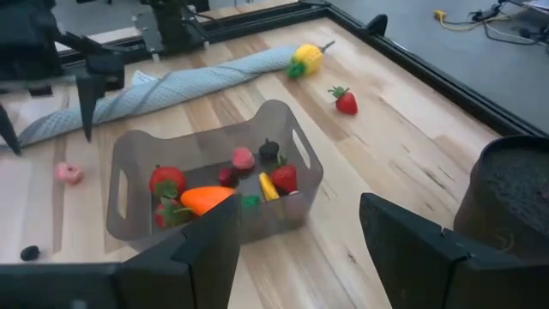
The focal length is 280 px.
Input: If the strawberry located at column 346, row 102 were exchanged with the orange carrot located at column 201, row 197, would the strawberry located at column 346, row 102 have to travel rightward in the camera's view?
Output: no
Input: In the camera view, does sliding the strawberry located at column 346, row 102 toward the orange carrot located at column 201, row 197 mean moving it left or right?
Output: left
